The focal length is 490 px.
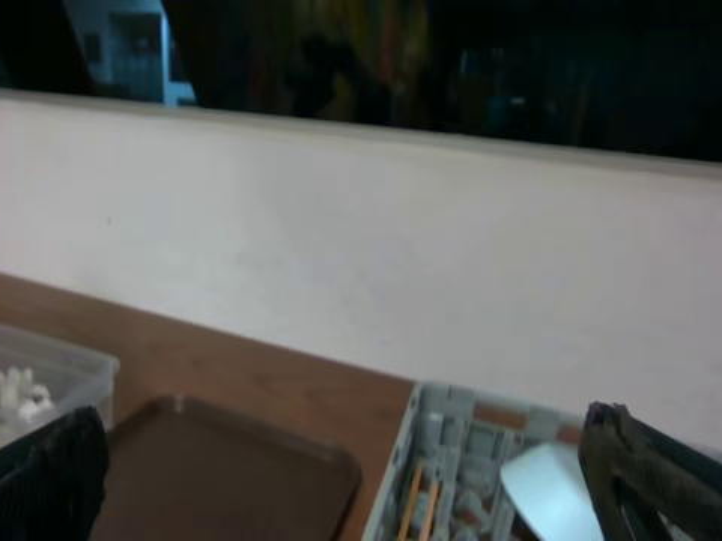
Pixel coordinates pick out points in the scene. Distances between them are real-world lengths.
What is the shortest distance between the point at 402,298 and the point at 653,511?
67.6cm

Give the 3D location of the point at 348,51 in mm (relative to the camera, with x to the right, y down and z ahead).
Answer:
(-20, -329, 729)

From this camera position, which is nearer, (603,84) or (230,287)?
(603,84)

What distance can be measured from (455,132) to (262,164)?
29.7 centimetres

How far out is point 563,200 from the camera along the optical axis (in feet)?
2.153

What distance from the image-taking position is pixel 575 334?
2.295 ft

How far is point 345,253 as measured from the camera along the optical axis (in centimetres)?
76.4

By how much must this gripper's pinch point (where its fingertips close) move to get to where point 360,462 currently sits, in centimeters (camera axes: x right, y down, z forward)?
(0.4, 20.1, 50.6)

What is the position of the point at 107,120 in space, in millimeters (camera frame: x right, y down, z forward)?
(-445, -263, 827)

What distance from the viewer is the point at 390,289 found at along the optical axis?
0.760m

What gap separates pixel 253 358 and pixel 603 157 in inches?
23.34

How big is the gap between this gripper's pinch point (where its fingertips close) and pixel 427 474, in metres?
0.530

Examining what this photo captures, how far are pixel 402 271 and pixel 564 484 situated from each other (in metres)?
0.395

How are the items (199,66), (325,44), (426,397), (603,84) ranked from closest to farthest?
(426,397), (603,84), (325,44), (199,66)

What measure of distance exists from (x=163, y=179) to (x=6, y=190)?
395mm

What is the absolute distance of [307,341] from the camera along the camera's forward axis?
831 mm

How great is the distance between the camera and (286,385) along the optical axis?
73.8 cm

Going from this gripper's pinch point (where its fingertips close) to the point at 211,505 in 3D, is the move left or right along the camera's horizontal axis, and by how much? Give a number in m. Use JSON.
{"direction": "left", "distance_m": 0.153}

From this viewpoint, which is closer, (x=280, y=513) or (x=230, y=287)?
(x=280, y=513)

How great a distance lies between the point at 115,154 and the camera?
2.755 feet

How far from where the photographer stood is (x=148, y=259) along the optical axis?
2.896 feet

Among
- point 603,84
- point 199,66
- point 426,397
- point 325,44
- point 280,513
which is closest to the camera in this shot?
point 280,513

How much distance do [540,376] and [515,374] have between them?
0.116 ft

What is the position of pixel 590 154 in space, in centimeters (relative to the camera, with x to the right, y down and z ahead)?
(29.8, -15.2, 65.0)

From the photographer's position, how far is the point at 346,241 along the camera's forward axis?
2.485 feet

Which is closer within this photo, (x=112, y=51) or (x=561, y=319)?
(x=561, y=319)

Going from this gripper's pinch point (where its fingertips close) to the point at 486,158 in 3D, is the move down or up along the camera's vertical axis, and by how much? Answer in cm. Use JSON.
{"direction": "up", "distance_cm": 18.6}
